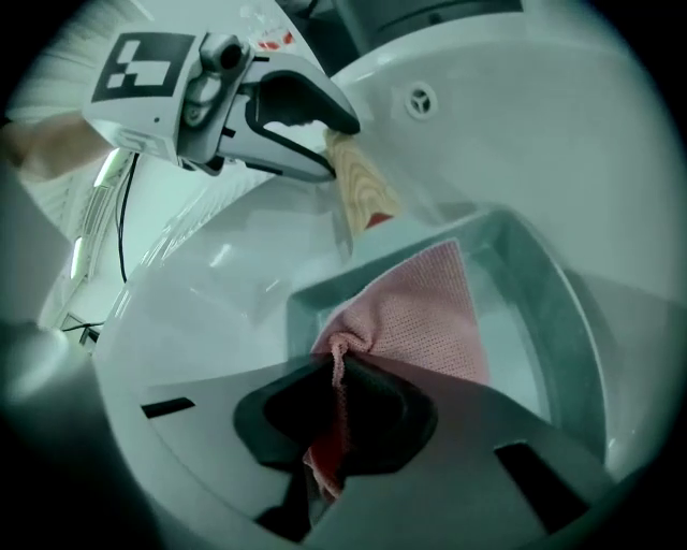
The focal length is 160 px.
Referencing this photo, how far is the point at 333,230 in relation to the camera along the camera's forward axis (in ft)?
0.614

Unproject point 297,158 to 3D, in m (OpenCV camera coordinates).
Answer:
(-0.034, -0.089, 0.109)

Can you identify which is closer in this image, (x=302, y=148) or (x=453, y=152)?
(x=453, y=152)

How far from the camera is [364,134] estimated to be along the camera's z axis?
5.12 inches

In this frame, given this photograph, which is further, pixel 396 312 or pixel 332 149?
pixel 332 149

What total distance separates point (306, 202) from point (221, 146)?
11.0 cm

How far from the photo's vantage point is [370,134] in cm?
13.0

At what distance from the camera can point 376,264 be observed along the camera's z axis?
9.7 cm

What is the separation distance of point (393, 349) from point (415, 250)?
2.57 inches

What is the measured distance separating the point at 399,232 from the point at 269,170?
11.6 cm

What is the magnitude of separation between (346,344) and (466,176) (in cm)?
14.0

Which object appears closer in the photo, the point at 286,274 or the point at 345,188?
the point at 345,188

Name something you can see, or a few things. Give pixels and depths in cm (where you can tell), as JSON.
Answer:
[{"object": "wooden handle", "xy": [360, 193], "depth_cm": 10.5}, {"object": "square grey pan", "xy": [547, 310]}, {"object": "pink mesh scrubber", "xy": [413, 318]}]

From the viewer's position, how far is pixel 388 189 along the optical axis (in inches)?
3.97

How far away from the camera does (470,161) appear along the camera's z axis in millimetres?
75

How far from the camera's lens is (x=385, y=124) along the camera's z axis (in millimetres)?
111

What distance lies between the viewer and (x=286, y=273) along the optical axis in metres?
0.188

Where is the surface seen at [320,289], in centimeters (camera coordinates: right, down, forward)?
(-1.4, 1.2, 11.0)
